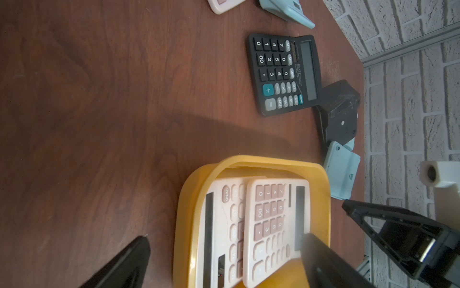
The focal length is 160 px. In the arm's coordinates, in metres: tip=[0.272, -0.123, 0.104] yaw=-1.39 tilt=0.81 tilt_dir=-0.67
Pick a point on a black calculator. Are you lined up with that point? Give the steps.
Black calculator: at (283, 58)
Going straight down, the gripper lands at: (197, 220)
Gap right in the picture ~ 0.177 m
Gap up in the picture ~ 0.194 m
Picture right, in the arm's axes = (cos(yaw), sin(yaw)) = (cos(-1.39), sin(-1.39)) = (0.180, -0.984)
Picture up, in the arm's axes = (-sin(yaw), cos(yaw)) = (0.984, 0.180)
Move = gap right * picture right + gap up * picture up = 0.177 * (0.180, -0.984) + 0.194 * (0.984, 0.180) = (0.223, -0.139) m
Target = tip + move = (0.272, -0.123) + (0.223, -0.139) = (0.495, -0.262) m
Length of the move = sqrt(0.223**2 + (-0.139)**2) = 0.263 m
Lined up (within 0.02 m)? 0.263 >= 0.02, so no
